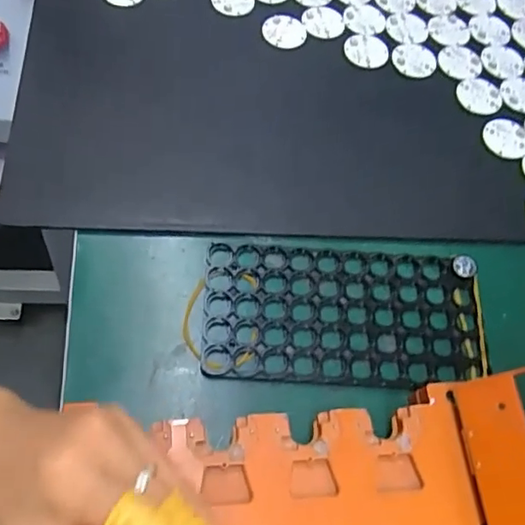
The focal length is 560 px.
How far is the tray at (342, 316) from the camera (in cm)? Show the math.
Endpoints: (202, 309), (480, 325)
Physical span ≈ 19.5 cm
Span in the image = sqrt((480 - 202)^2 + (325 - 309)^2) = 278 px
Distance from the camera = focal length * physical span / span in the image = 560 * 19.5 / 278 = 39.3 cm
